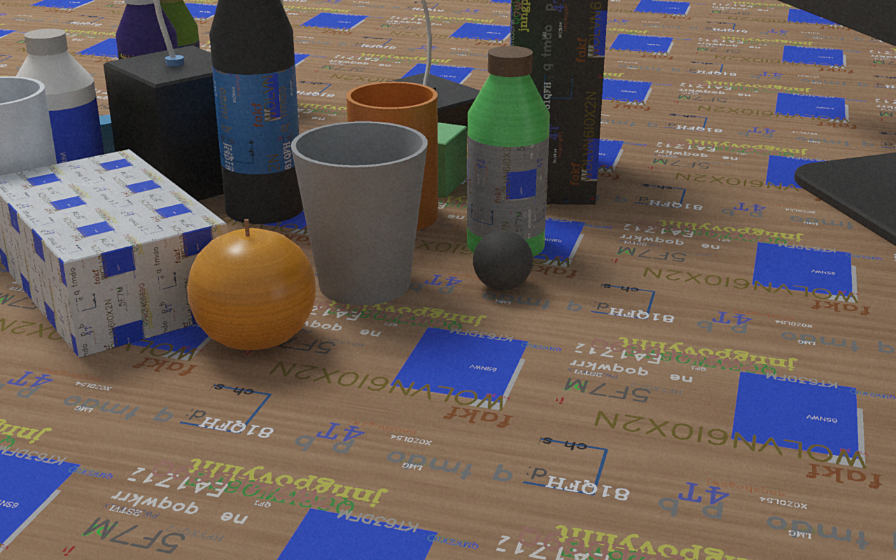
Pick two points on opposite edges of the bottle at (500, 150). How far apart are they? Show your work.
Actual size ~ 5.5 cm
Endpoints: (468, 150), (548, 151)
Size in pixels = sqrt((548 - 468)**2 + (151 - 150)**2) = 80 px
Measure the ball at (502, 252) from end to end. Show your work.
Actual size ~ 3.9 cm
Endpoints: (502, 230), (502, 290)
Size in pixels = 290 - 230 = 60 px
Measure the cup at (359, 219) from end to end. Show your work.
Actual size ~ 12.3 cm
Endpoints: (359, 122), (359, 304)
Size in pixels = 304 - 122 = 182 px
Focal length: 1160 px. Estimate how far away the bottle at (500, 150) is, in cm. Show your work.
Depth = focal length * actual size / size in pixels = 1160 * 5.5 / 80 = 79.8 cm
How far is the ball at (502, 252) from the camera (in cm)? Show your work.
Depth = focal length * actual size / size in pixels = 1160 * 3.9 / 60 = 75.4 cm
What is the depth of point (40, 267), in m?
0.710
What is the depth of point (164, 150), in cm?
87.2
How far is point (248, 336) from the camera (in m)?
0.667
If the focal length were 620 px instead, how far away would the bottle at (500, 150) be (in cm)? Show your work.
Depth = focal length * actual size / size in pixels = 620 * 5.5 / 80 = 42.6 cm
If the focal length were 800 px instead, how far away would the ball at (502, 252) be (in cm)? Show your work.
Depth = focal length * actual size / size in pixels = 800 * 3.9 / 60 = 52.0 cm
